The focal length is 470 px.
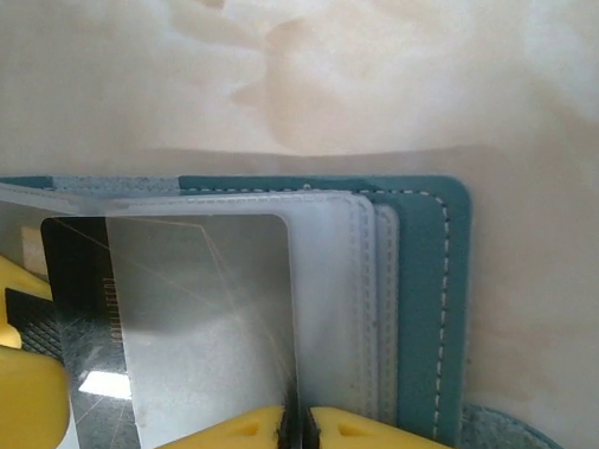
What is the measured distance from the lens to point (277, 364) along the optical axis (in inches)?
3.52

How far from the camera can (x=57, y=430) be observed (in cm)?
7.9

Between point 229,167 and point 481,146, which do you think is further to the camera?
point 229,167

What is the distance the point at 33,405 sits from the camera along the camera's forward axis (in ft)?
0.244

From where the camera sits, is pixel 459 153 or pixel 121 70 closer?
pixel 459 153

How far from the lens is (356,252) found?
79 mm

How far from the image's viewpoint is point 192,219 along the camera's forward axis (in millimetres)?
90

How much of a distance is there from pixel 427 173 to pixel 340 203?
1.6 centimetres

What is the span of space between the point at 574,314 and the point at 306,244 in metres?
0.045

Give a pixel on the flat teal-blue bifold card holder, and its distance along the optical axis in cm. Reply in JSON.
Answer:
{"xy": [446, 306], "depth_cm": 7.6}

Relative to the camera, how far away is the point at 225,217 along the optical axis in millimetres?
87

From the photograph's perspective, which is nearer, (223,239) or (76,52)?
(223,239)

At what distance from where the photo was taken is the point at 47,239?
0.100m

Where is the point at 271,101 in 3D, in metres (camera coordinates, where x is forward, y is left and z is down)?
(0.091, 0.005, -0.024)

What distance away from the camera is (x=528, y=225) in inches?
2.94

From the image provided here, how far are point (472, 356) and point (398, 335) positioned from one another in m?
0.015

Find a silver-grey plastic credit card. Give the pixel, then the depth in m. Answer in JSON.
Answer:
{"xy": [204, 318], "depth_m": 0.093}

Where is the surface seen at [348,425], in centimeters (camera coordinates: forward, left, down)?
(7.7, -0.8, 3.4)

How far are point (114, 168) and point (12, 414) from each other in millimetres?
59
